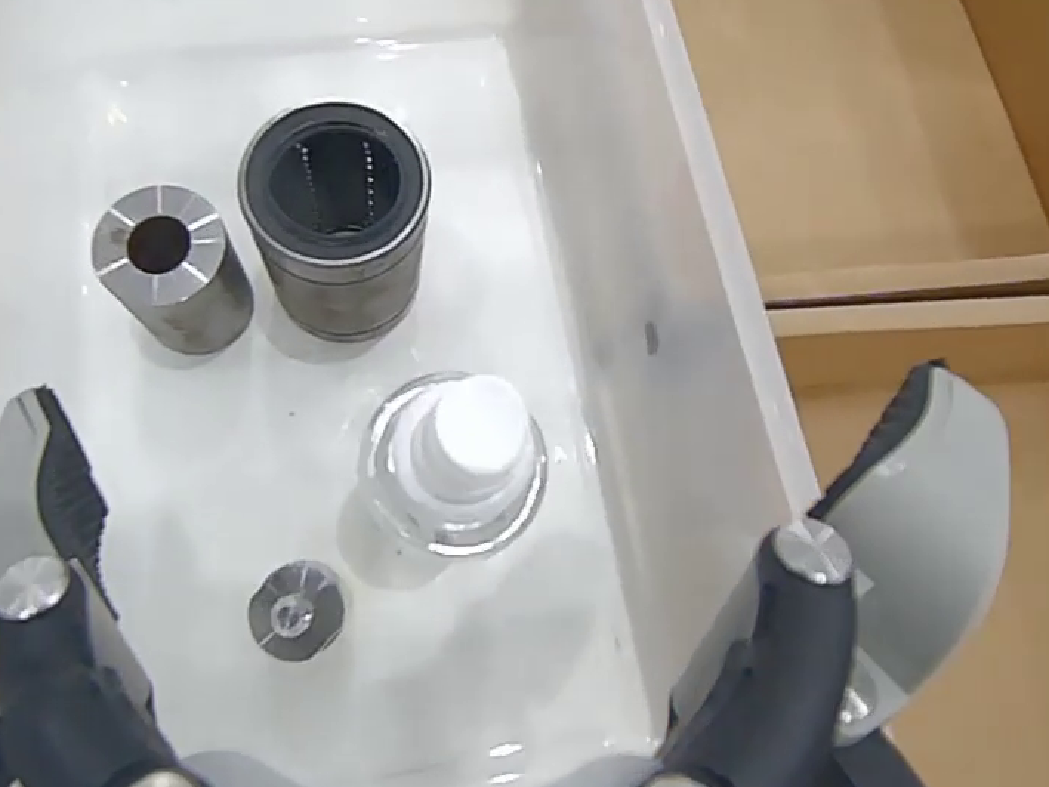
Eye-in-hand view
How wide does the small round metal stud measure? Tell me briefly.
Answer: About 2.5 centimetres across.
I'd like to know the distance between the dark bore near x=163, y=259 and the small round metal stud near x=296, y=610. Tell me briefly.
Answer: Around 10.9 centimetres.
